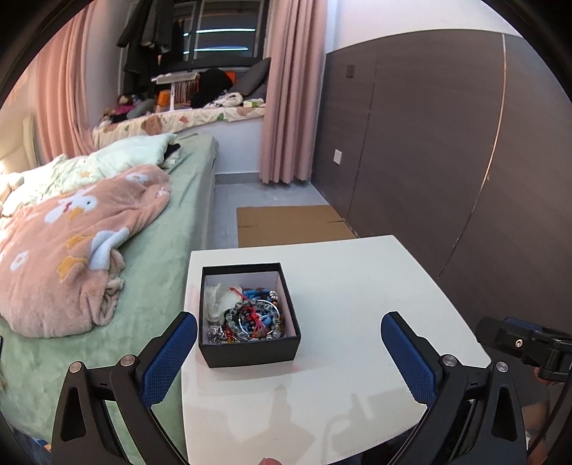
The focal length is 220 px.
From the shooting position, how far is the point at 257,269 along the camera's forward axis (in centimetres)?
28.8

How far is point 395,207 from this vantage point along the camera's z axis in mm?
905

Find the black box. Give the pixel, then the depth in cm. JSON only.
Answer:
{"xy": [250, 352], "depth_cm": 20.6}

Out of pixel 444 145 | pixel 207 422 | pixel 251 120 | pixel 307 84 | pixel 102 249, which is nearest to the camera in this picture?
pixel 207 422

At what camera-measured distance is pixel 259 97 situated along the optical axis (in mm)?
1437

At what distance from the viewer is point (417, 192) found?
75.6cm

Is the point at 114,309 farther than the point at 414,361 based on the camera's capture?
Yes

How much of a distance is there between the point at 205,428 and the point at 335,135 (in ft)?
5.172

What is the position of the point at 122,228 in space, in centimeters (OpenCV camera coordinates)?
(-32.0, -3.9, 33.9)

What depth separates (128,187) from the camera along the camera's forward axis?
45.8 cm

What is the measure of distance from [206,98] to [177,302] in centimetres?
183.1

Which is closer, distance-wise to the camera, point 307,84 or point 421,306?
point 421,306

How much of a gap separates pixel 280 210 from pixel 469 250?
113.7 centimetres

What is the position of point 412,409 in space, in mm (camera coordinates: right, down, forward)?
(149, 192, 180)

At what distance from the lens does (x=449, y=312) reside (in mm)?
299

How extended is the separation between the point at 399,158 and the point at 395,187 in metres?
0.131

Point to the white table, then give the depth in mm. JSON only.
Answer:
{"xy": [357, 293], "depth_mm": 334}

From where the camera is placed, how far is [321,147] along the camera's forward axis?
1.589m

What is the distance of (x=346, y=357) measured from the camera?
246 millimetres
